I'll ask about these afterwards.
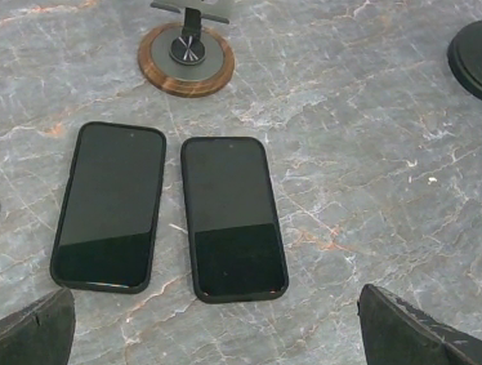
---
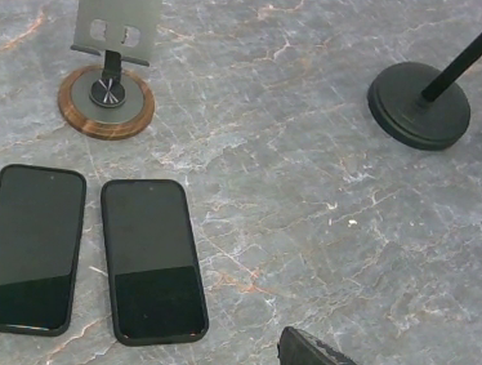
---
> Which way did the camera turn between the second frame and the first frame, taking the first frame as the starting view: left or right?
Right
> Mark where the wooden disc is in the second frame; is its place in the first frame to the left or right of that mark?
Right
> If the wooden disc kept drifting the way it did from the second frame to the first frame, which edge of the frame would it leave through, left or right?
Right
